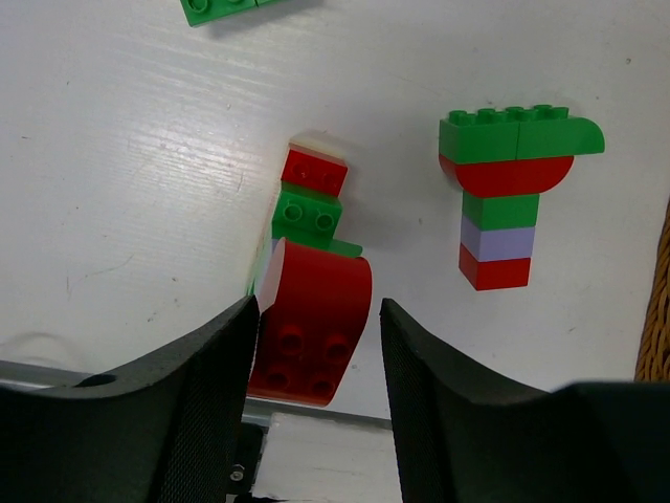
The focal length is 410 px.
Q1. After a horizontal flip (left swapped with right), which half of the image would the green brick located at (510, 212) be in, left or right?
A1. left

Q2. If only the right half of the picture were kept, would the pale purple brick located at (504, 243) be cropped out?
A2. no

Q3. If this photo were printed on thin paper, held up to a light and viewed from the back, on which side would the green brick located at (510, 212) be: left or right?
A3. left

